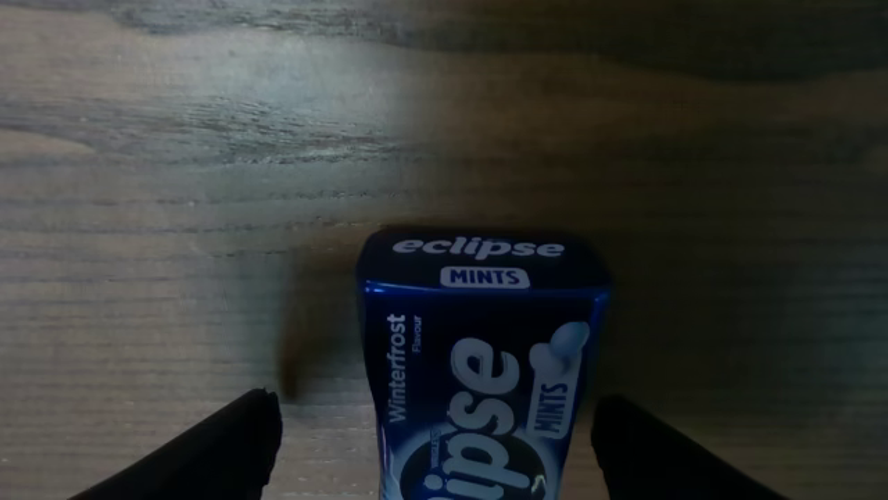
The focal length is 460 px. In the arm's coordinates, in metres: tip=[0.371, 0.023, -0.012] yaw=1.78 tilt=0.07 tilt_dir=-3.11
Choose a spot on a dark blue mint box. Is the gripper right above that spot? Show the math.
Dark blue mint box: pixel (486, 299)
Going straight down, the gripper lands at: (442, 393)
Error right in the picture ≈ 0.005 m
Error up in the picture ≈ 0.036 m
Picture right, in the arm's axes = (cos(yaw), sin(yaw)) = (cos(1.78), sin(1.78)) = (-0.208, 0.978)
Picture up, in the arm's axes = (-sin(yaw), cos(yaw)) = (-0.978, -0.208)
Move = error right × picture right + error up × picture up = 0.005 × (-0.208, 0.978) + 0.036 × (-0.978, -0.208) = (-0.036, -0.003) m
Target = tip + move = (0.371, 0.023) + (-0.036, -0.003) = (0.335, 0.020) m
Length of the move = √((-0.036)² + (-0.003)²) = 0.036 m
Lined up (within 0.02 m)? 0.036 ≥ 0.02, so no
